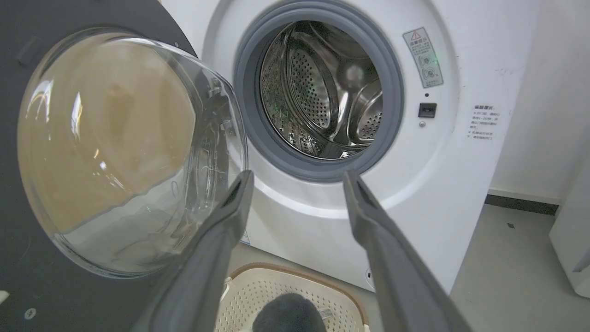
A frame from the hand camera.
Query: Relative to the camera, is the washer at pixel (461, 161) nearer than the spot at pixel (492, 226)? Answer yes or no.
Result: Yes.
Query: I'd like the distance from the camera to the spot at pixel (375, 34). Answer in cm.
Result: Maybe 31.7 cm.
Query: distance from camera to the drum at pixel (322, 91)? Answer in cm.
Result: It's 78.5 cm away.
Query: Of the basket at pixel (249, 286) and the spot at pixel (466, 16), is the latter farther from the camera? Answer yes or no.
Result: No.
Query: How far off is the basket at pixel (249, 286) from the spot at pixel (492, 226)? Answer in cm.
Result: ~78.5 cm
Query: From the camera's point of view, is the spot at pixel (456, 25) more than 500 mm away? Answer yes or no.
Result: No.
